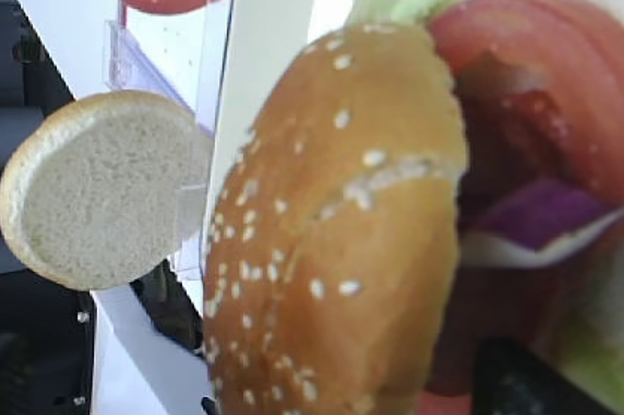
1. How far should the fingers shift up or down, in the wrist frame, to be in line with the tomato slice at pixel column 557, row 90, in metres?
Up 0.045 m
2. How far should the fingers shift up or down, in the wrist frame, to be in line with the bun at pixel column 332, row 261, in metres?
Up 0.029 m
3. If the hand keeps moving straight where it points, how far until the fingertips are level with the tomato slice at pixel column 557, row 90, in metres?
Roughly 0.020 m
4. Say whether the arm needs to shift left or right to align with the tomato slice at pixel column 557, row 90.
Right
